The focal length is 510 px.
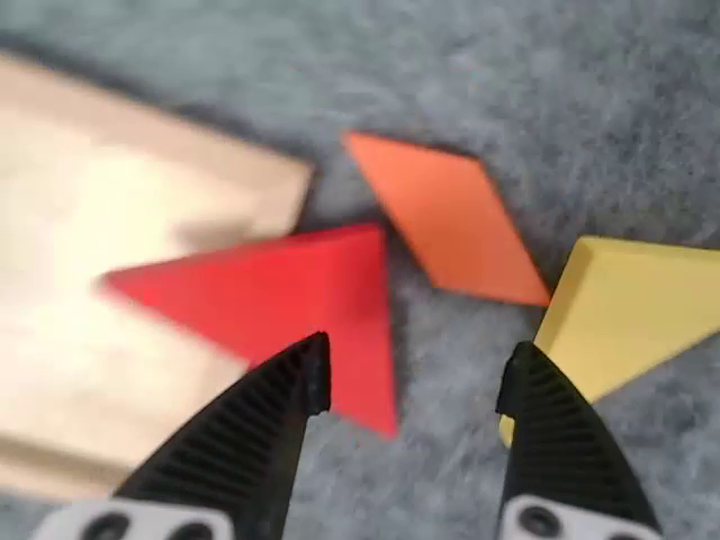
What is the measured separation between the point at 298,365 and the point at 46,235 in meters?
0.092

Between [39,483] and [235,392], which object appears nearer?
[235,392]

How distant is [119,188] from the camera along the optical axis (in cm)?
14.6

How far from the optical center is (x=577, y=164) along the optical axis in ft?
0.477

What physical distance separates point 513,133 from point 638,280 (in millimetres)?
52

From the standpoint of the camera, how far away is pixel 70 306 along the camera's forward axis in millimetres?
157

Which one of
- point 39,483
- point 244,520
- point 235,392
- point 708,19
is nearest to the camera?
point 244,520

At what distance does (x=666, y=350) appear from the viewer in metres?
0.151

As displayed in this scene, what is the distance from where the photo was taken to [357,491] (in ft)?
0.591

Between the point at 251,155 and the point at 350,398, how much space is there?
0.078 meters

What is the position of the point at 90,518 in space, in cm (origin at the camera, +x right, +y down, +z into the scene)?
(-3.6, 3.5, 7.0)

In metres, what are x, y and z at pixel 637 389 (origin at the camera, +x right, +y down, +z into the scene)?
(0.092, 0.041, 0.167)

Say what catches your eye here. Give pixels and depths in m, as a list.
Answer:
- yellow triangle (623, 303): 0.140 m
- orange parallelogram (451, 219): 0.142 m
- flat red triangle (282, 291): 0.139 m

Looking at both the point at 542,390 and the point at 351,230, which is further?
the point at 351,230

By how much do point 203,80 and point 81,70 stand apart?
33 mm

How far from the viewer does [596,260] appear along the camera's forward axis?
0.431 feet

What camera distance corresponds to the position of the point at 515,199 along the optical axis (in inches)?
5.85

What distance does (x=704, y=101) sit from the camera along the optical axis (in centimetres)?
13.9
